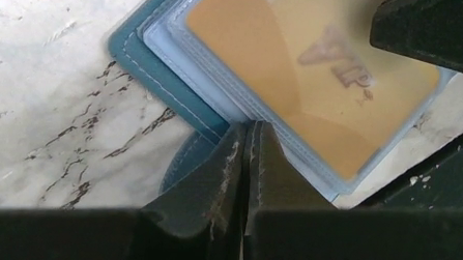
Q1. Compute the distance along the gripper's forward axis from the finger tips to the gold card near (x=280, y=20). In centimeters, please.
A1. around 2.0 centimeters

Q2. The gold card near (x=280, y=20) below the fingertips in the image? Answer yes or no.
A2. no

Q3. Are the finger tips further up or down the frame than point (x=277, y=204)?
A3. up

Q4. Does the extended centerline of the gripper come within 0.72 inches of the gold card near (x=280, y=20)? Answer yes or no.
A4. no

